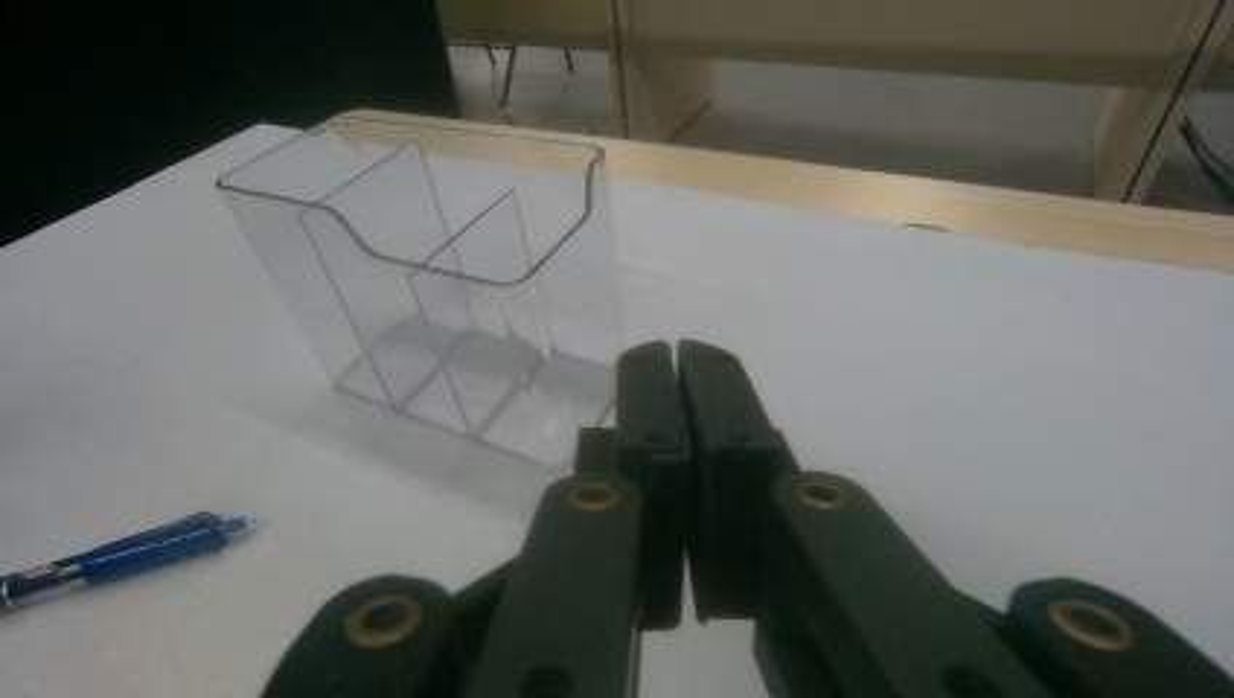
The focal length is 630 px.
> If the camera panned left, would the pen at [199, 533]'s distance from the centre of the view grow?
no
> If you cut the picture in two and binned the half without the part of the organizer at [429, 231], which half, right or left, did you bin?
right
> If the photo were rotated 180 degrees, which side would the organizer at [429, 231] end up on, left or right?
right
